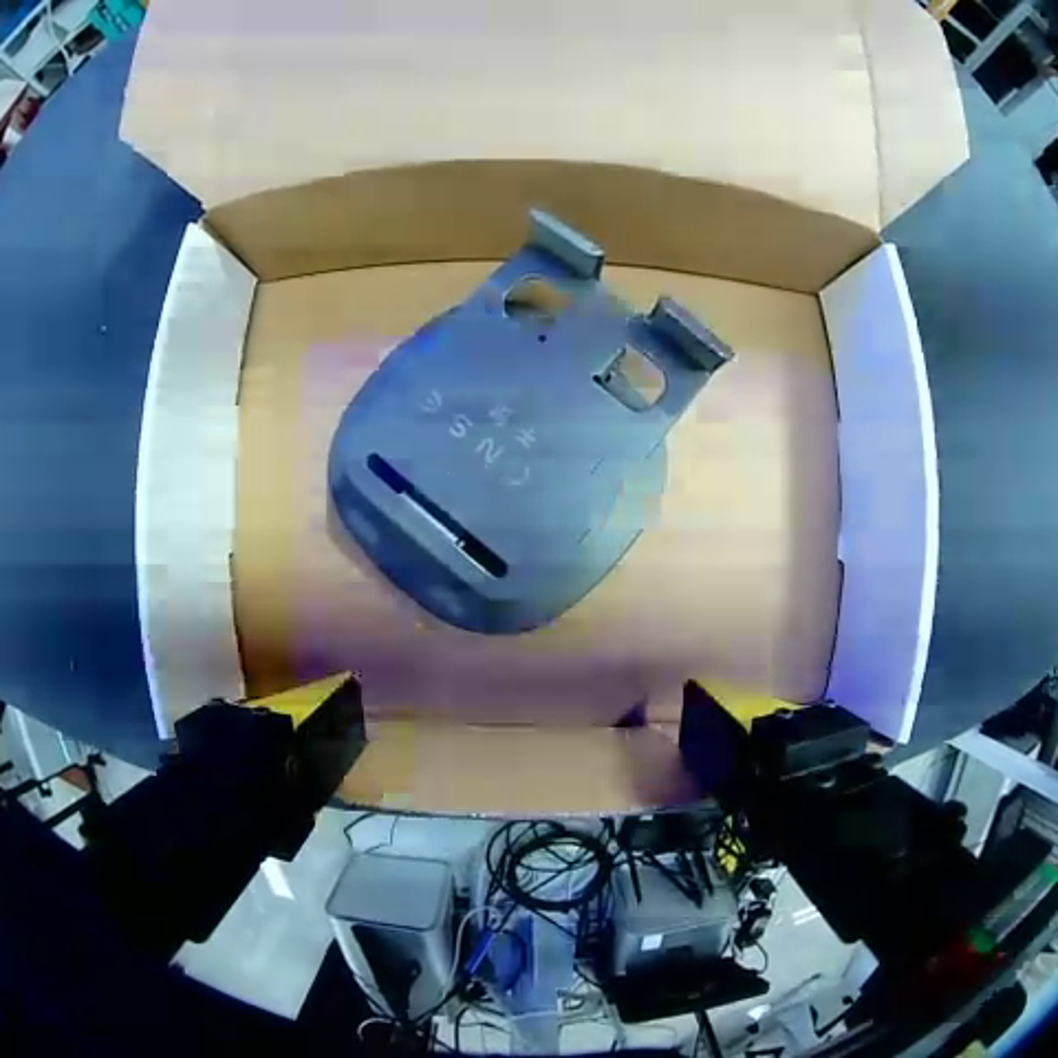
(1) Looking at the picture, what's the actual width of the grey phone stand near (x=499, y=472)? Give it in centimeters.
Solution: about 7cm
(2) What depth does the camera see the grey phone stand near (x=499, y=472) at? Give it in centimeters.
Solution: about 10cm
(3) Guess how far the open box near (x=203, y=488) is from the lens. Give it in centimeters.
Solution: about 11cm
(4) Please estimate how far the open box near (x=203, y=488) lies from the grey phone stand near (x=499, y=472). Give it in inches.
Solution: about 3in
